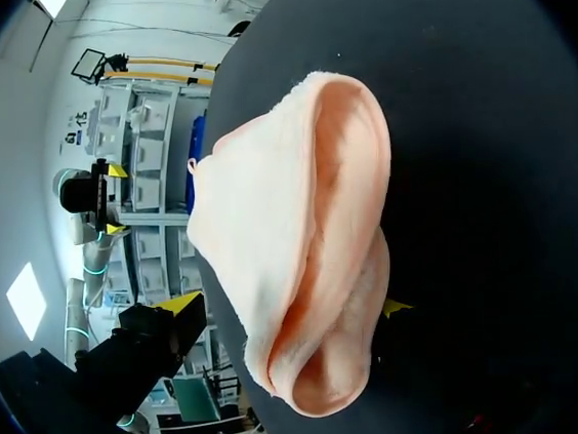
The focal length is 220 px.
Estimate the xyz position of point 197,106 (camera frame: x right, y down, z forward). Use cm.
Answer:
(-94.5, -116.1, 189.2)

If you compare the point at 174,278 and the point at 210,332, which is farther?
the point at 210,332

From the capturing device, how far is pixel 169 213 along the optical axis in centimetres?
176.0

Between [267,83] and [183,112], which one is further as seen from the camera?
[183,112]

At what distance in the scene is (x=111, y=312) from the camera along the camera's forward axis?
197.4cm

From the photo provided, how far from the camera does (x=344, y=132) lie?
89 mm

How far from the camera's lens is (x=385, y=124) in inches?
3.34

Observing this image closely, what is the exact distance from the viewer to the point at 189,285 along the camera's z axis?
6.802ft

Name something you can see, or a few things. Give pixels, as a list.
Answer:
- table (483, 184)

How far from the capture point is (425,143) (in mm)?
76

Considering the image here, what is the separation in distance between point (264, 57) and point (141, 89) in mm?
2031

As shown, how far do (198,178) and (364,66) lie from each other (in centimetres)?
31.2

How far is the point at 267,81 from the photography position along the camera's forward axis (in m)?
0.208

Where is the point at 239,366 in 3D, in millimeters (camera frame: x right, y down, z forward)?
(-89, 271, 316)

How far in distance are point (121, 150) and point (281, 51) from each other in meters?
1.913

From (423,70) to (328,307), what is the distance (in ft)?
0.374

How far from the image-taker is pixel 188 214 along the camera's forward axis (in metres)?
1.872

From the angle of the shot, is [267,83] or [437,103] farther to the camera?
[267,83]
